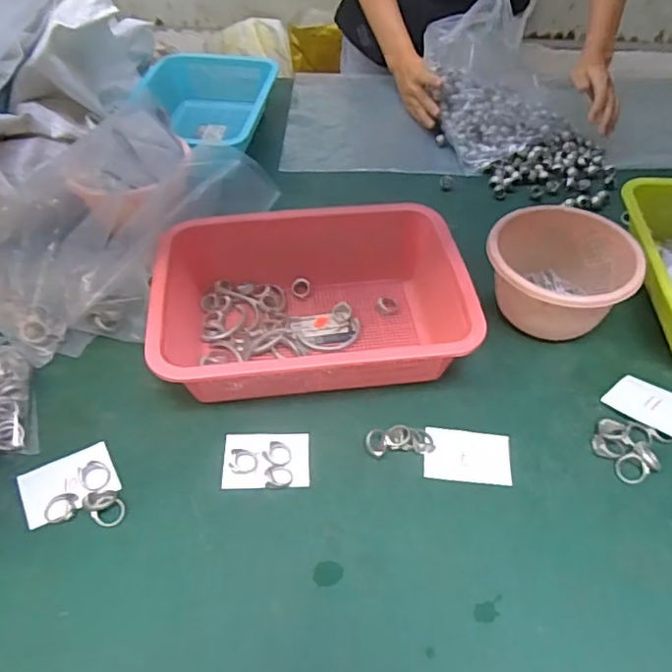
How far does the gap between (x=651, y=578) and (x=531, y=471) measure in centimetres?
11.8

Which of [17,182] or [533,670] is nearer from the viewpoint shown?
[533,670]

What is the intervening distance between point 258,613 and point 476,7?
2.666 feet

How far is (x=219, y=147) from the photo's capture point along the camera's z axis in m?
0.70

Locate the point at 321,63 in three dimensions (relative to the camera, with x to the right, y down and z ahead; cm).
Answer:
(-3.6, -68.2, 149.5)

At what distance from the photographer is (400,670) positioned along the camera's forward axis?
417 millimetres

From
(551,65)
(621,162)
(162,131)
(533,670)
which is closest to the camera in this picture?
(533,670)

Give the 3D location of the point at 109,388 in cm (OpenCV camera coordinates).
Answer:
(-22.3, 5.2, 58.9)

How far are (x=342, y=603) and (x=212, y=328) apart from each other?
0.989 feet

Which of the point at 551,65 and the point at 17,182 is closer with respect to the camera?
the point at 17,182

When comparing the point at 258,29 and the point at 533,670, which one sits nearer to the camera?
the point at 533,670

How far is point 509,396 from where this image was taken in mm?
578

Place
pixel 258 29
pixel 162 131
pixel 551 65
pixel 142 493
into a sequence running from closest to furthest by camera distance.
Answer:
1. pixel 142 493
2. pixel 162 131
3. pixel 258 29
4. pixel 551 65

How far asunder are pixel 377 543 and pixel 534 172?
0.59 m

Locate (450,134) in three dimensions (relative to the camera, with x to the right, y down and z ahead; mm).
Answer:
(170, -300, 887)

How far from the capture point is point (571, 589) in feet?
1.49

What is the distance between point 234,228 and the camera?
65.2 cm

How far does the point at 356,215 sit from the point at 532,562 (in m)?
0.40

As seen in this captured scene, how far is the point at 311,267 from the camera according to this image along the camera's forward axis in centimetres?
69.3

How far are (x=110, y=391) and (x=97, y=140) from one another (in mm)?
297

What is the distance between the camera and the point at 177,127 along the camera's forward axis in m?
0.97

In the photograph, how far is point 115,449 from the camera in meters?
0.54

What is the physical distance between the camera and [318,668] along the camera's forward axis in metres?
0.42
